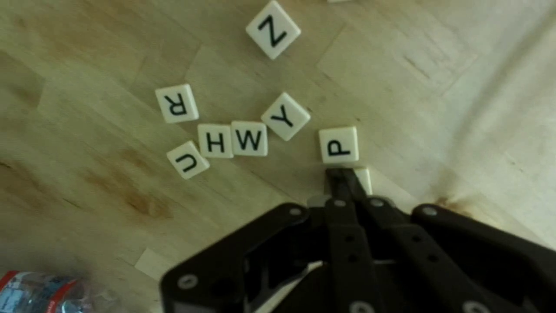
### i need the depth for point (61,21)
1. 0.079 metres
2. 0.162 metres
2

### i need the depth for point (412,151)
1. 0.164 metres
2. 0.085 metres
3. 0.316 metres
1

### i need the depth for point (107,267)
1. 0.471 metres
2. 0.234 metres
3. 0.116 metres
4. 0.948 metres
2

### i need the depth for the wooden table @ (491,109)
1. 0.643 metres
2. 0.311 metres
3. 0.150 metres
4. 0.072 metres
3

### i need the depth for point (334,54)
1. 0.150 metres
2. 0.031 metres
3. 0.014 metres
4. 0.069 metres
1

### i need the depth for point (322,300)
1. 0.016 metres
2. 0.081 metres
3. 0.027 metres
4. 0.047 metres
2

